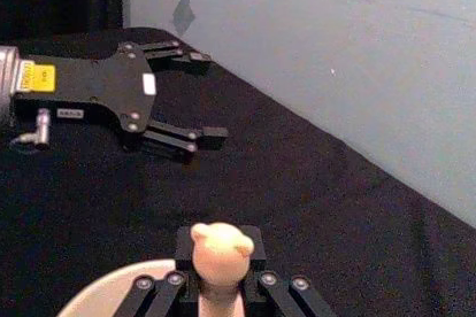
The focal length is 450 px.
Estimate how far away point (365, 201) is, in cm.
44.2
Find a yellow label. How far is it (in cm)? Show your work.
Location: (37, 76)
Edges: (21, 76), (55, 76)
Span in pixels = 55 - 21 = 34 px
Actual span ≈ 2.3 cm
Depth = focal length · actual span / span in pixels = 450 · 2.3 / 34 = 30.4 cm
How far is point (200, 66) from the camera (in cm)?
37.5
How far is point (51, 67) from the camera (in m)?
0.33
